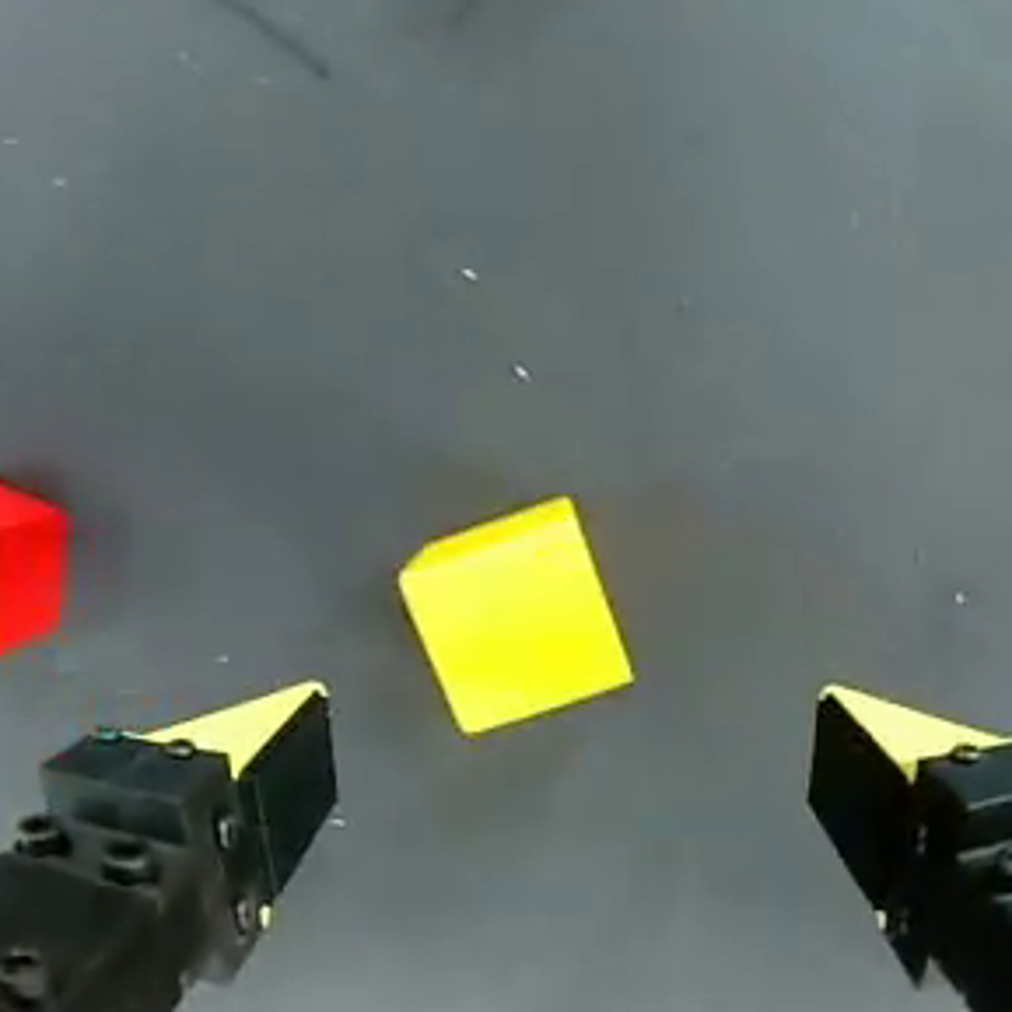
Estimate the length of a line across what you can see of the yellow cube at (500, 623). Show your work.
Real size ≈ 2.9 cm
Endpoints: (429, 649), (600, 588)
Size in pixels = √((600 − 429)² + (649 − 588)²) = 182 px
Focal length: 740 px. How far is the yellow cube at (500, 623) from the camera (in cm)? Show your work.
Distance from the camera = focal length × real size ÷ size in pixels = 740 × 2.9 ÷ 182 = 11.8 cm
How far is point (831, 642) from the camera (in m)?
0.145
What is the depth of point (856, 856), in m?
0.089
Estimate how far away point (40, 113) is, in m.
0.138
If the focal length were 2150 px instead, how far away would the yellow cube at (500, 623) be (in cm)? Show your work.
Distance from the camera = focal length × real size ÷ size in pixels = 2150 × 2.9 ÷ 182 = 34.3 cm
